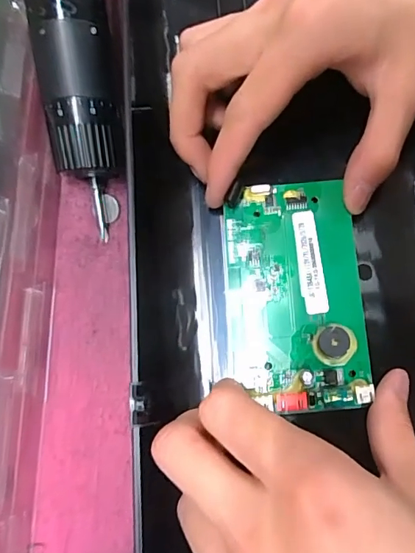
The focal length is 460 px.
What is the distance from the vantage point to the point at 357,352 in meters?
0.19

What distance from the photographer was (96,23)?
22.1cm

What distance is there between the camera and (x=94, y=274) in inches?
9.21

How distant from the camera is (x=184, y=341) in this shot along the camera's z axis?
0.700ft

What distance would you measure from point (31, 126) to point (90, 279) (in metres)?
0.07

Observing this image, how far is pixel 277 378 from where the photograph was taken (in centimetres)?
19.4

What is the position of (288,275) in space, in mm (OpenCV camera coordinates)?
(38, 0, 208)

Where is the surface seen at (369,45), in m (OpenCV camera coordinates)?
(0.066, -0.093, 0.181)

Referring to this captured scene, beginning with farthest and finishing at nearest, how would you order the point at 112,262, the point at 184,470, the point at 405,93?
the point at 112,262 → the point at 405,93 → the point at 184,470

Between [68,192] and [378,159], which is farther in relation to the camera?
[68,192]

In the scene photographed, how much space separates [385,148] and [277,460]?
0.459 ft

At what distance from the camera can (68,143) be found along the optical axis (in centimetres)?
22.4

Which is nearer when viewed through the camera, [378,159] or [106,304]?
[378,159]

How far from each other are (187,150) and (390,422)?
0.15 meters

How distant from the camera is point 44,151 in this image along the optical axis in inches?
9.44

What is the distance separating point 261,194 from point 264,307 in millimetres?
55

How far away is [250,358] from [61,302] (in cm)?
9.5

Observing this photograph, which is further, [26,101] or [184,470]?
[26,101]

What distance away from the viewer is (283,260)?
0.688ft

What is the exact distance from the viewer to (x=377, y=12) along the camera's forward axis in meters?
0.18

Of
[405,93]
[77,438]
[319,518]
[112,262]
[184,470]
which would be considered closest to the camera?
[319,518]

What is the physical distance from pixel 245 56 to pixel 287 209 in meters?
0.07

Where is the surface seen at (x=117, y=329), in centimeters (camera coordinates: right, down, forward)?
(-4.0, 2.6, 22.4)
